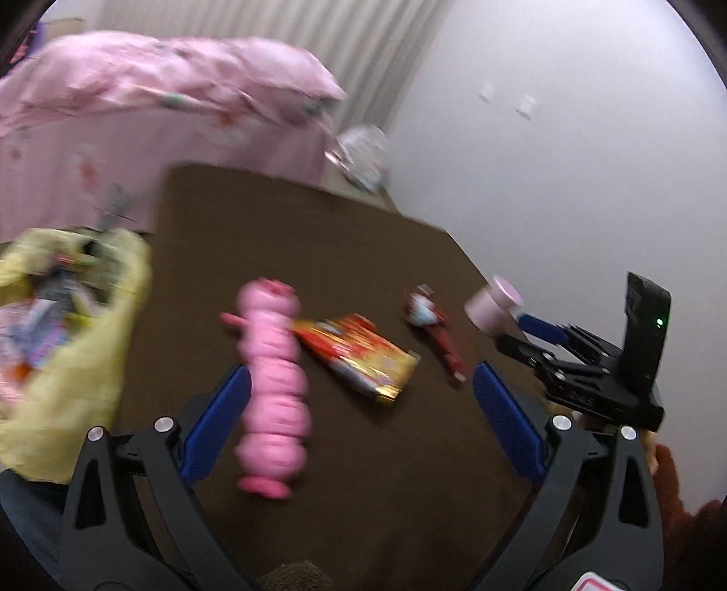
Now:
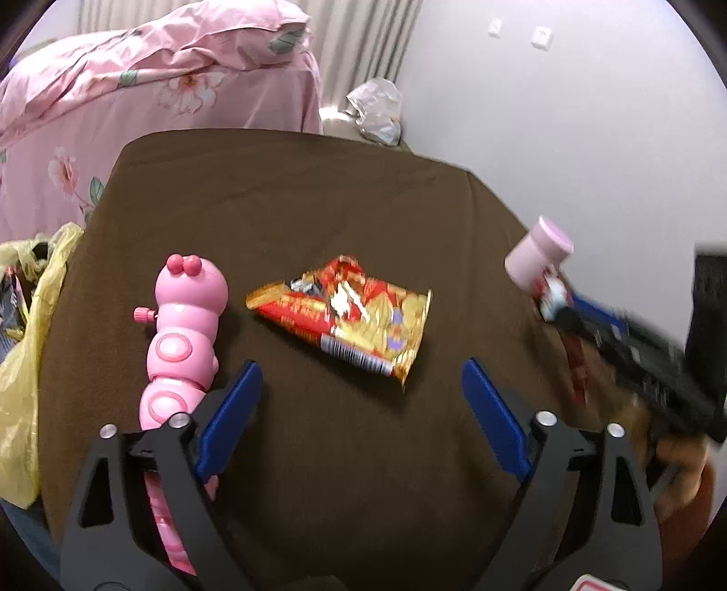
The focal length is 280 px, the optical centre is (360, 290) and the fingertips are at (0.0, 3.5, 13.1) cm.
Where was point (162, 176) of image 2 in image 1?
[217, 211]
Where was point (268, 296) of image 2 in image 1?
[303, 327]
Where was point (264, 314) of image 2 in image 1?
[300, 336]
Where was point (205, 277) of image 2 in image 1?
[288, 296]
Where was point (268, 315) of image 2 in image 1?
[303, 337]
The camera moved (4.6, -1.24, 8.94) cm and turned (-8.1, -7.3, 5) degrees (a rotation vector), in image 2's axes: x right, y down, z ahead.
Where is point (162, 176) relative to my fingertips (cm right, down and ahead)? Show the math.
In image 1: (217, 211)
Lens distortion: too large to triangulate
Estimated depth ≈ 19.1 cm
Right of the camera ≈ -18.0 cm
Down from the camera ≈ -10.4 cm
Offset = (right, down, depth) - fingertips = (-18.0, -10.4, 19.1) - (0.0, 3.5, 13.1) = (-18.0, -13.9, 6.0) cm
Between the fingers? no
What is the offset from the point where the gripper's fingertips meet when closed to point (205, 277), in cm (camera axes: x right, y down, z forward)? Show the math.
In image 1: (288, 296)
Lens distortion: too large to triangulate
Estimated depth ≈ 11.4 cm
Right of the camera ≈ -7.1 cm
Down from the camera ≈ -0.6 cm
Offset = (right, down, depth) - fingertips = (-7.1, -0.6, 11.4) - (0.0, 3.5, 13.1) = (-7.1, -4.1, -1.7) cm
Between the fingers? no
